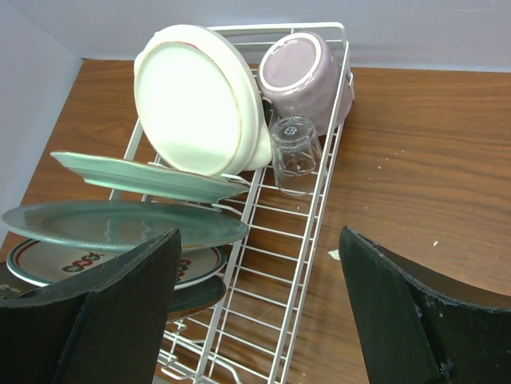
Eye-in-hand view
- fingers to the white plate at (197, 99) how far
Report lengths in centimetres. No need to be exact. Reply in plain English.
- Looks like 25 centimeters.
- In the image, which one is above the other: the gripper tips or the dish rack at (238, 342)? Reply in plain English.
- The gripper tips appear above the dish rack at (238, 342) in the image.
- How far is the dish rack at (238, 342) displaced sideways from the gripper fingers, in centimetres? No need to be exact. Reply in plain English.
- 3 centimeters to the left, more or less.
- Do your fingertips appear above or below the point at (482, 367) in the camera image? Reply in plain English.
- In the camera image, the fingertips are above the point at (482, 367).
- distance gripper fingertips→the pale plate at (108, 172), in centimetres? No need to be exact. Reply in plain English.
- 16 centimeters from the fingertips.
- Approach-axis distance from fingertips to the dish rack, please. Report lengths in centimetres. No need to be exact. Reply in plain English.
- 3 centimeters along the approach axis.
